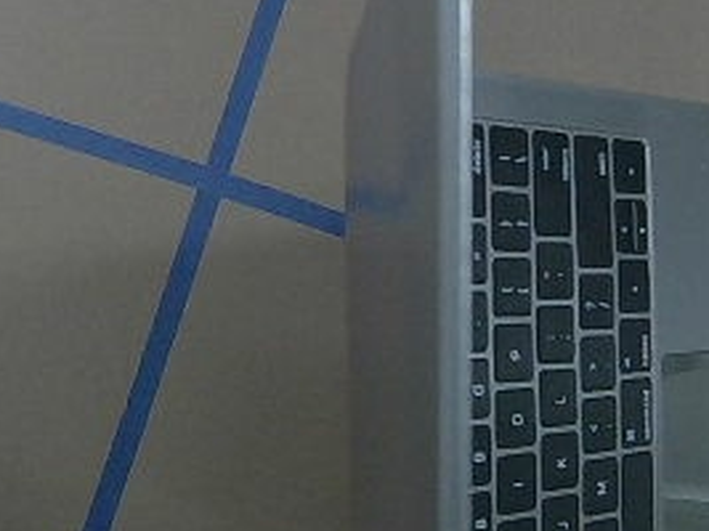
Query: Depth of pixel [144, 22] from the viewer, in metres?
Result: about 0.498 m
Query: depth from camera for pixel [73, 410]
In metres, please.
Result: about 0.480 m
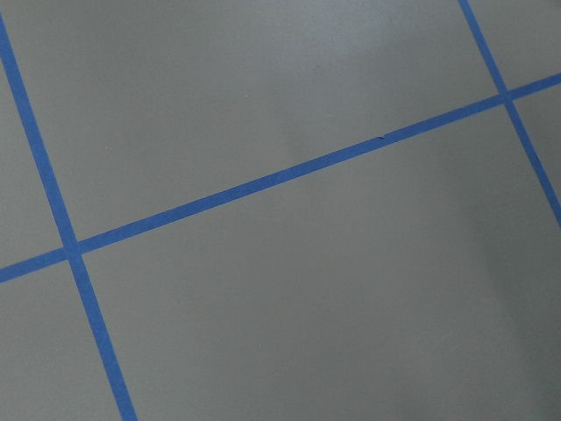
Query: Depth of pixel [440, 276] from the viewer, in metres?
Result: about 0.350 m
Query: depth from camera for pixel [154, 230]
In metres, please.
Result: about 0.320 m
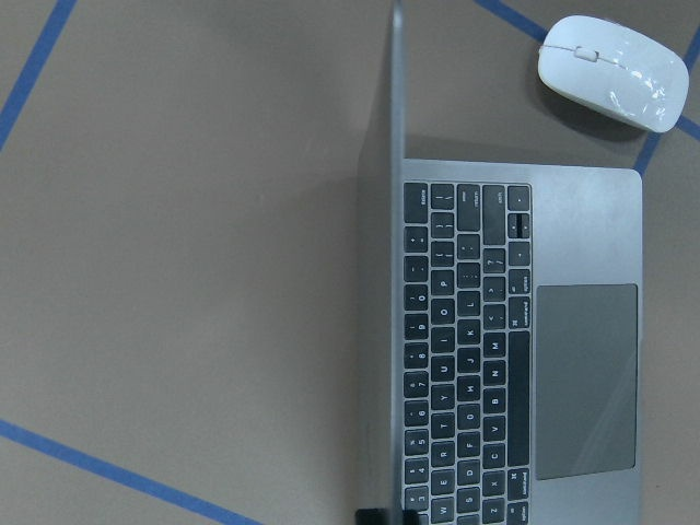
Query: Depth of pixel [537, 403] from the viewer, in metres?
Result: about 0.343 m
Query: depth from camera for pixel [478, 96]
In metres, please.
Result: about 0.360 m
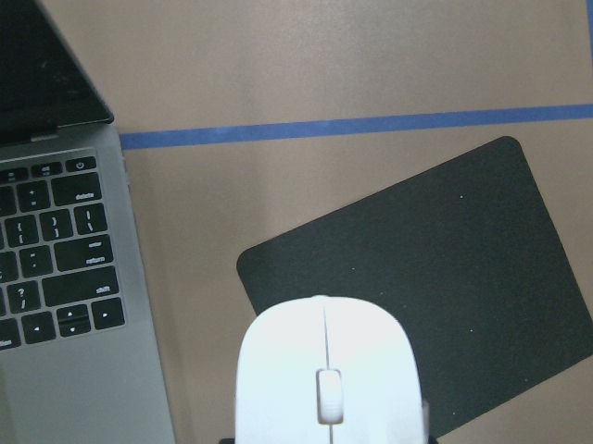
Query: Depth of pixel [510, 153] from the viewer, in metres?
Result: about 0.293 m
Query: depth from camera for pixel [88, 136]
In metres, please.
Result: about 0.251 m
